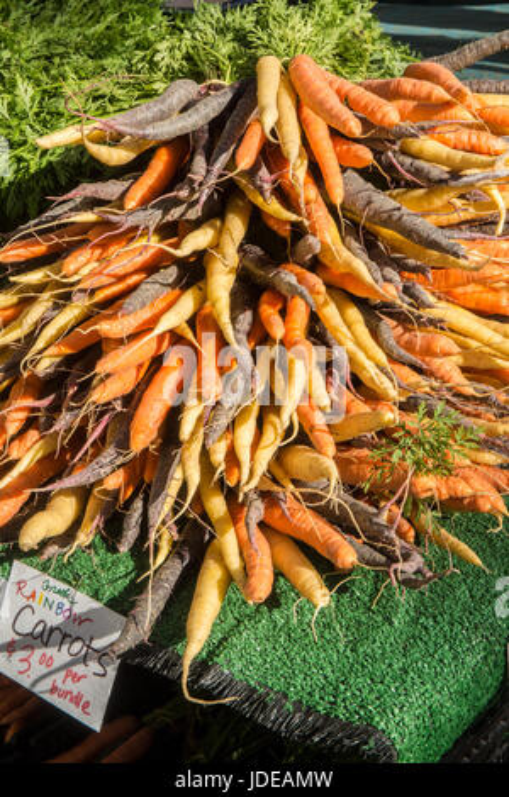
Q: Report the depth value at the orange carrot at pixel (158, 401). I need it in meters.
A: 0.958 meters
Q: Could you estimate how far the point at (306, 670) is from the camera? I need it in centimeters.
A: 90.5 centimeters
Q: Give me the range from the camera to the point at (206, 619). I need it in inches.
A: 36.4 inches
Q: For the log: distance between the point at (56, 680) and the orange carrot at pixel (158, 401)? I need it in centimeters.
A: 26.8 centimeters
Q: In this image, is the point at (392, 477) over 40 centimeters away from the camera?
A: yes
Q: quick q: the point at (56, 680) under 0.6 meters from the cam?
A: no
